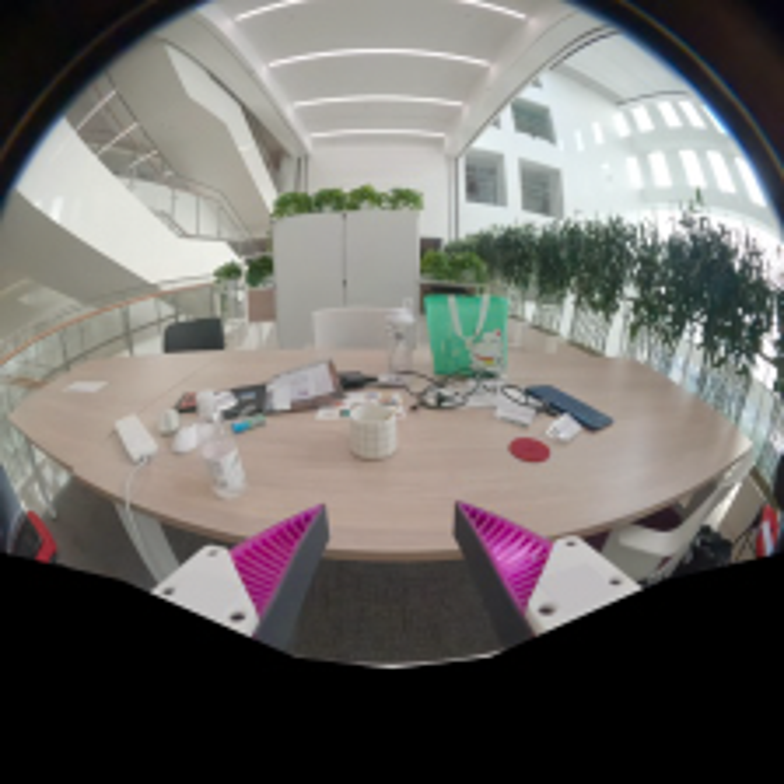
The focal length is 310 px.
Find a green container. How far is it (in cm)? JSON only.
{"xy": [467, 337], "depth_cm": 90.1}
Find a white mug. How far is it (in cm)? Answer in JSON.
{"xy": [372, 425], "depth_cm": 52.5}
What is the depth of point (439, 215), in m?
6.457
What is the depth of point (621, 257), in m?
2.036
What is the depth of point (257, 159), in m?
4.266
